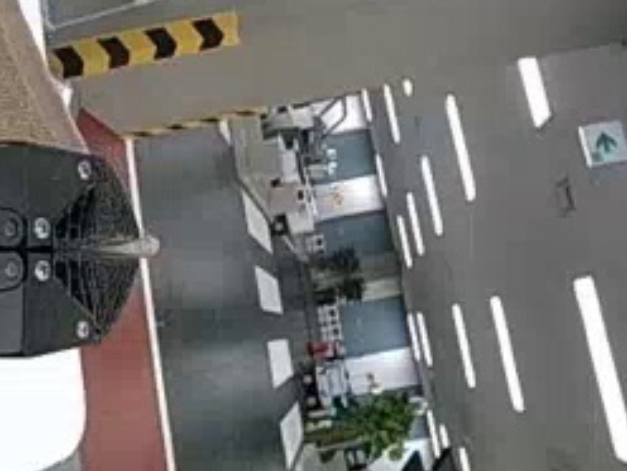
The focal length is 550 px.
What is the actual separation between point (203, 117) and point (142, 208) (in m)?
0.729

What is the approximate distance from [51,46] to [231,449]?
3.031 m

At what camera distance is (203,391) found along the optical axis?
3685mm

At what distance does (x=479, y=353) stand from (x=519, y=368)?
184.6cm

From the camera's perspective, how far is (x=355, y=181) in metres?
12.281

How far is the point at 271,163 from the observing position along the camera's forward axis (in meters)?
7.339

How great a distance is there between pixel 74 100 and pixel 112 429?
1382mm

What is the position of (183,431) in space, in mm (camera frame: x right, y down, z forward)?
(-746, 1127, 3134)

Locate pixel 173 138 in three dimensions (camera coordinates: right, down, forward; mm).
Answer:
(-1049, -727, 4142)

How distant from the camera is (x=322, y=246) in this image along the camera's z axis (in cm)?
1194.7

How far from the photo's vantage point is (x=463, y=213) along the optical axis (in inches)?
275.71

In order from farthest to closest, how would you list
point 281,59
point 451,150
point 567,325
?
point 451,150
point 567,325
point 281,59

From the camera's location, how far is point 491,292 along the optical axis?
6298 mm

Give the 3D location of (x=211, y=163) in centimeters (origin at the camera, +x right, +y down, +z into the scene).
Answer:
(-99.2, -69.7, 536.4)

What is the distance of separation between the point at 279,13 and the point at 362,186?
33.433ft

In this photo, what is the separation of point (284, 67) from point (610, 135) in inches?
69.62

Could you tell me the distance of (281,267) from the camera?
30.676ft

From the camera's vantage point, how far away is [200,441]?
3401mm

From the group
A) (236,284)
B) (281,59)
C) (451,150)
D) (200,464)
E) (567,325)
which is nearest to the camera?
(281,59)

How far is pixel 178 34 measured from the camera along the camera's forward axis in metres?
2.149

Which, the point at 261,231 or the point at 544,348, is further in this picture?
the point at 261,231

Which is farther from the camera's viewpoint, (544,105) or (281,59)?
(544,105)

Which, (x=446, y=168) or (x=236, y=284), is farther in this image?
(x=446, y=168)
